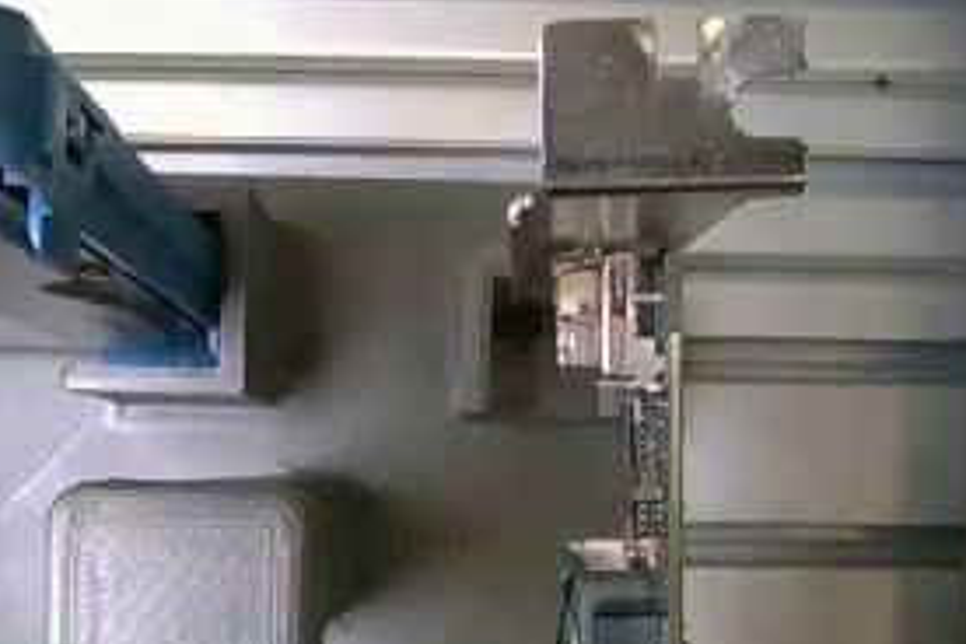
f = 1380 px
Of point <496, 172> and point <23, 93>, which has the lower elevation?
Point <496, 172>.
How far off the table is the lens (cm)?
29.2 cm.
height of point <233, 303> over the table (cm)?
4.6 cm.
